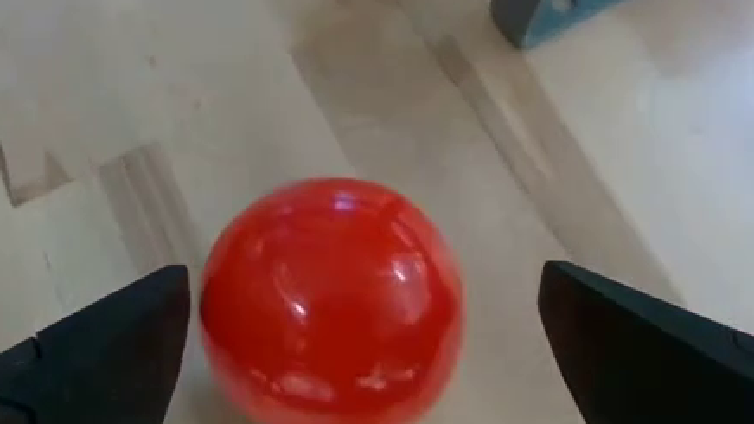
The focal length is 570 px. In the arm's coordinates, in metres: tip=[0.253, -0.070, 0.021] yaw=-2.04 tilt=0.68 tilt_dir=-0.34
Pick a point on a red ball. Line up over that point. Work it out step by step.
Red ball: pixel (332, 310)
Where the gripper would land: (378, 293)
Error right in the image ≈ -0.008 m
Error up in the image ≈ -0.005 m
Image right, in the arm's axes = (cos(yaw), sin(yaw)) = (cos(-2.04), sin(-2.04)) = (-0.452, -0.892)
Image up, in the arm's axes = (-sin(yaw), cos(yaw)) = (0.892, -0.452)
Move = error right × image right + error up × image up = -0.008 × (-0.452, -0.892) + (-0.005) × (0.892, -0.452) = (-0.001, 0.009) m
Target = tip + move = (0.253, -0.070) + (-0.001, 0.009) = (0.252, -0.061) m
Length of the move = √((-0.001)² + 0.009²) = 0.009 m
Already lined up (within 0.02 m)? 0.009 < 0.02, so yes
